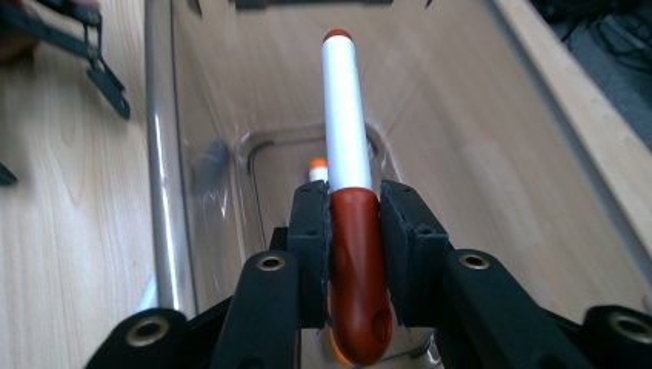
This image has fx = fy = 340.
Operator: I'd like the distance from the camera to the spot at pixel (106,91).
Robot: 227 millimeters.
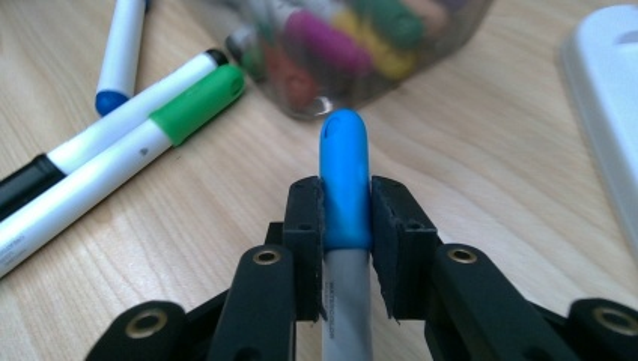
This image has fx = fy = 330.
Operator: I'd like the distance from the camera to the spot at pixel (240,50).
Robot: 157 millimeters.
